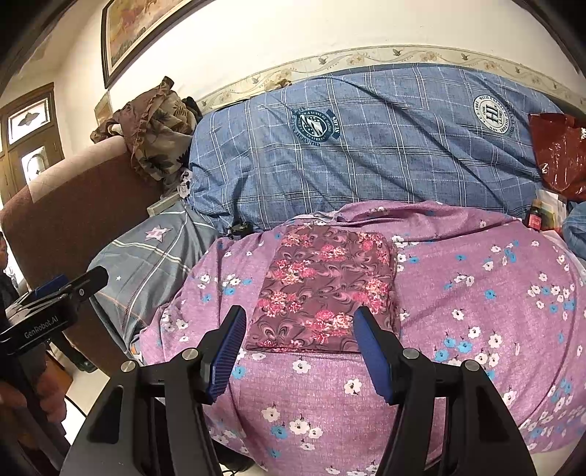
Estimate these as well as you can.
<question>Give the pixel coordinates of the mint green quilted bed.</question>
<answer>not in frame</answer>
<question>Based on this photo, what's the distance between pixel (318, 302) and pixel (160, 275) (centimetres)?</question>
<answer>around 42.5cm</answer>
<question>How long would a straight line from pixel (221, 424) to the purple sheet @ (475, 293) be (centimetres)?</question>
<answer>around 45.8cm</answer>
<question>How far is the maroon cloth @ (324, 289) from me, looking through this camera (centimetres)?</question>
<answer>around 34.7cm</answer>
